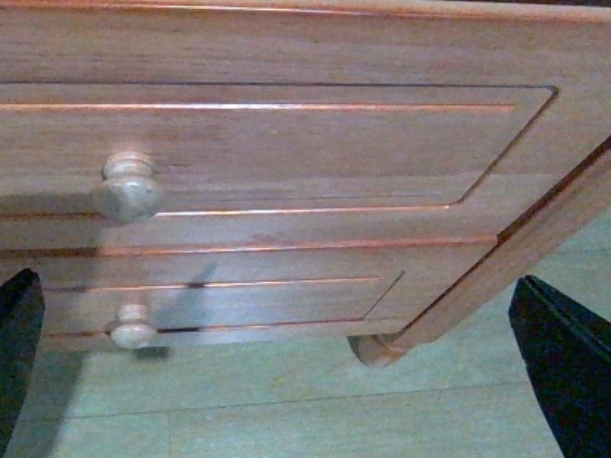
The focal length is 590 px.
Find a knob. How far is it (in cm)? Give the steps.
Pixel: (129, 197)
Endpoints: (97, 187), (159, 187)
Apparent span = 159 - 97 = 62 px
Physical span: about 2.1 cm
Distance from the camera = focal length * physical span / apparent span = 590 * 2.1 / 62 = 20.0 cm
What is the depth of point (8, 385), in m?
0.087
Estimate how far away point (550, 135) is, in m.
0.211
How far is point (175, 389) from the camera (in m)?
0.478
